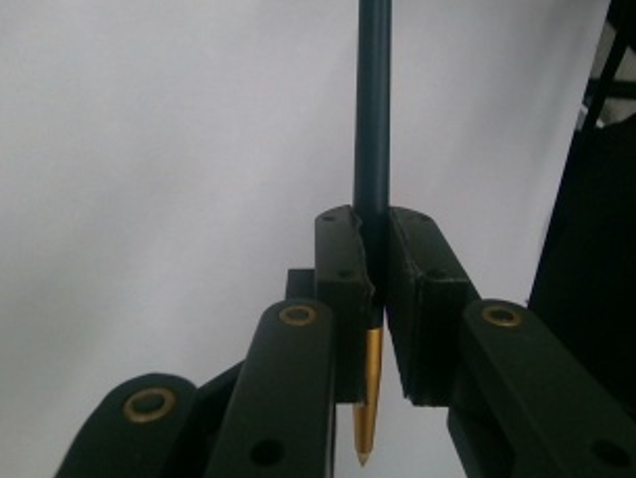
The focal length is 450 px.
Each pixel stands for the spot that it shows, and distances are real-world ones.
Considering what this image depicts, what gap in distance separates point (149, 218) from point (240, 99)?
0.064 m

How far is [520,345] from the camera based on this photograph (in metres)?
0.064

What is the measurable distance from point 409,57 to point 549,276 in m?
0.139

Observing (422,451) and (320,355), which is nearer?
(320,355)

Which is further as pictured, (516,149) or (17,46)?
(516,149)

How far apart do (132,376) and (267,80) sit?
13.1 centimetres

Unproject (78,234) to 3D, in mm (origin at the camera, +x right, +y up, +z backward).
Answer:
(-82, 1, -156)

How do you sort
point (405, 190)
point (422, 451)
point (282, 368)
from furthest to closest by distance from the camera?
point (405, 190) → point (422, 451) → point (282, 368)

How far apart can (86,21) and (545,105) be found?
24.4 centimetres

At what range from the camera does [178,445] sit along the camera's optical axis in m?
0.053

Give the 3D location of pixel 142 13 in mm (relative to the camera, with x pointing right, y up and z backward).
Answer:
(-70, 90, -181)

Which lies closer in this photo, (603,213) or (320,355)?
(320,355)

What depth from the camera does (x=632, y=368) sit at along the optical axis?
22.4cm

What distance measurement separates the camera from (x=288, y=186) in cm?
19.3

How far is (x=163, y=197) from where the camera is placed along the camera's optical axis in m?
0.171

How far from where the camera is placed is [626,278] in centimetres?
24.1

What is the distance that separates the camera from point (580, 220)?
25.3 centimetres

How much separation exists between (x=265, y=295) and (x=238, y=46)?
10.7 centimetres

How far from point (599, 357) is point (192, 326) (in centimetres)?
20.2

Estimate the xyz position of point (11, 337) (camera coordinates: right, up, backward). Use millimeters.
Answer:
(-97, -31, -143)

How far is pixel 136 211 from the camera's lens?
16.6 cm

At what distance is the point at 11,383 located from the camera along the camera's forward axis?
0.462ft

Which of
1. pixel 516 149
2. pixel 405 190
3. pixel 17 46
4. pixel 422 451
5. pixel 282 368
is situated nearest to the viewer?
pixel 282 368
